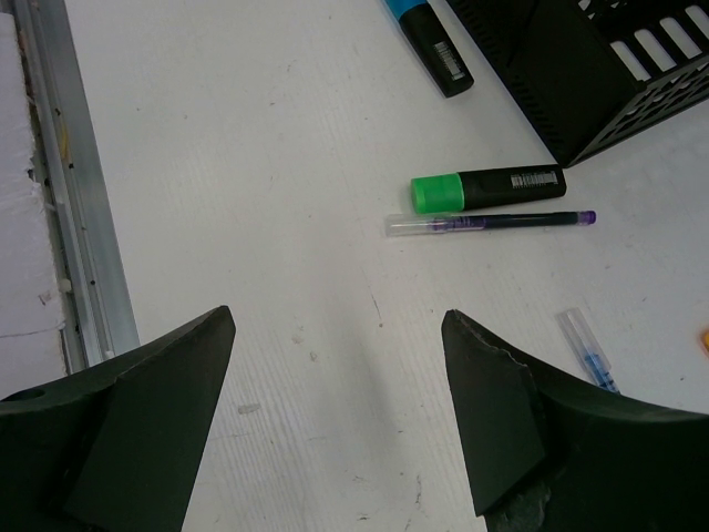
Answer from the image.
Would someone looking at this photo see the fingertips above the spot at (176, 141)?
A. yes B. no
B. no

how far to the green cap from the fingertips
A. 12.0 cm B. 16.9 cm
B. 16.9 cm

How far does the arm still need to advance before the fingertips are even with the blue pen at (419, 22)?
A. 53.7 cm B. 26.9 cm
B. 26.9 cm

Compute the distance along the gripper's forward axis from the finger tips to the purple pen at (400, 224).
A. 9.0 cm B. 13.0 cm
B. 13.0 cm

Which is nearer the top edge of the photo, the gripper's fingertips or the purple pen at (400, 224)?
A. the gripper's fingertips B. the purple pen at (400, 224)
B. the purple pen at (400, 224)

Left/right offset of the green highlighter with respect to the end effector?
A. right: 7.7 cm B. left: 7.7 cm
A. right: 7.7 cm

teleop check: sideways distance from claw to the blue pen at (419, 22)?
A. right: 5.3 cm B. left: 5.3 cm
A. right: 5.3 cm

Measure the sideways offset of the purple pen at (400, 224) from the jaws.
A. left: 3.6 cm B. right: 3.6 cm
B. right: 3.6 cm

